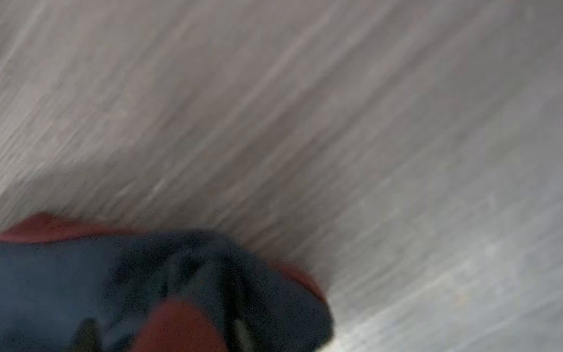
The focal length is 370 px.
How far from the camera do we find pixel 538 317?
0.116m

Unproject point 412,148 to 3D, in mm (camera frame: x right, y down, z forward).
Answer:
(31, -8, 108)

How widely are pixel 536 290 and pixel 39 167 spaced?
150 mm

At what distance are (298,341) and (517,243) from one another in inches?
2.33

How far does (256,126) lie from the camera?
0.358 ft

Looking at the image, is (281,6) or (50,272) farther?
(50,272)

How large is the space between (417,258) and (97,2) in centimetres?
11.7

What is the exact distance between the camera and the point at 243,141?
111mm

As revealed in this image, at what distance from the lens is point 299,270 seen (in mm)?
119

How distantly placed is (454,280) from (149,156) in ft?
0.294

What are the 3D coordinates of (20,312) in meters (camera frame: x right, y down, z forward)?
(-0.102, 0.052, 0.130)

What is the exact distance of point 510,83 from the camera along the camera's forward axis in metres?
0.102

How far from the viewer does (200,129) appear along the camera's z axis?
0.111 m

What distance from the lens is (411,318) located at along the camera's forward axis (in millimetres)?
120

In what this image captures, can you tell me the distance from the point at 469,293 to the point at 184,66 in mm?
95

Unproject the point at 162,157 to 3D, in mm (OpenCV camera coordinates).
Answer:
(-39, -5, 114)

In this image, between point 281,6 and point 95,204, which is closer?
point 281,6

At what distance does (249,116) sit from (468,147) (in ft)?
0.177

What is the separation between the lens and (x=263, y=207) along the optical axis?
0.115m

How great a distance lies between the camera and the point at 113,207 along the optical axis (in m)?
0.120
